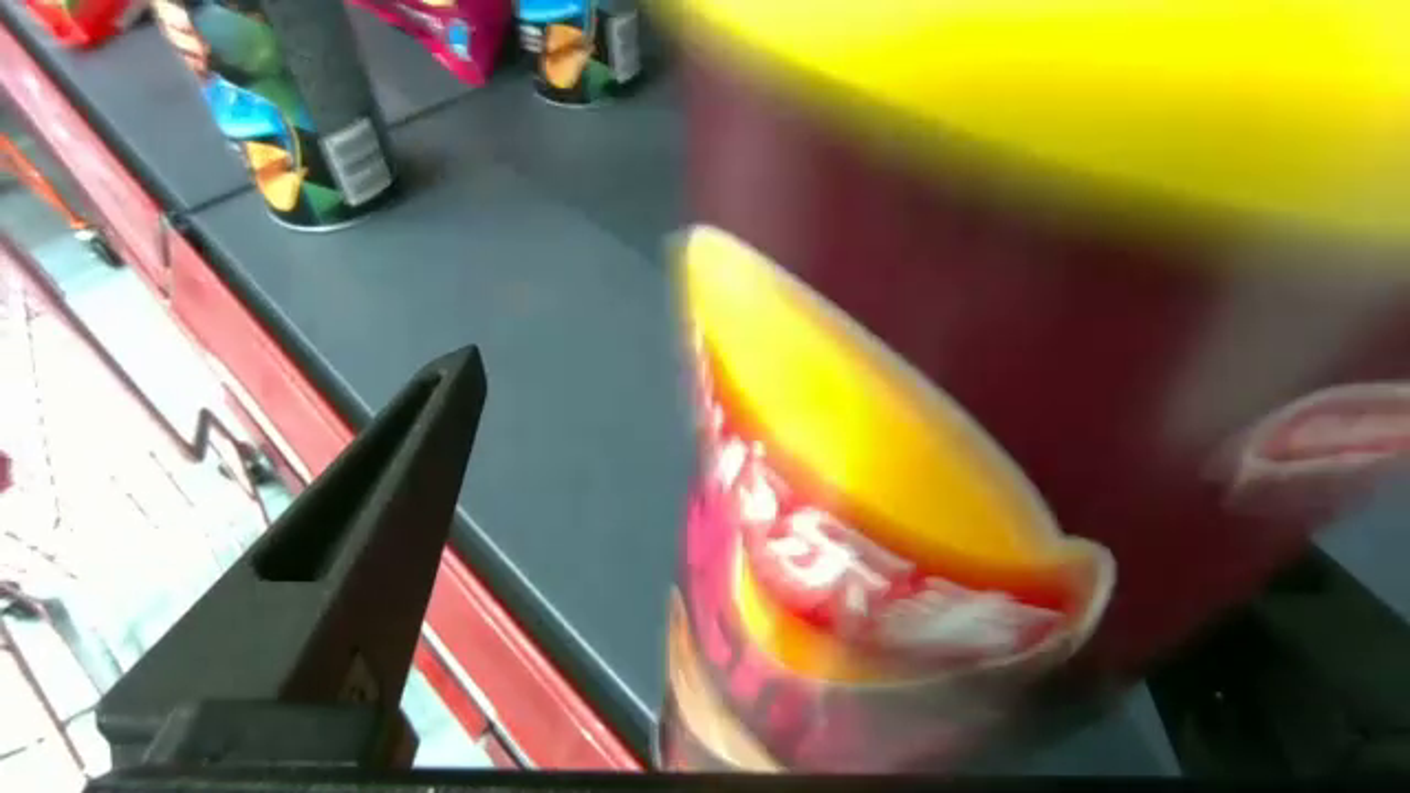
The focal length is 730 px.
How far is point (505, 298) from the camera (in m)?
0.311
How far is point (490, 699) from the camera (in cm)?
23.8
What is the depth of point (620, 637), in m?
0.219
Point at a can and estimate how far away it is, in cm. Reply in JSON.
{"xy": [267, 51], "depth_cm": 27.2}
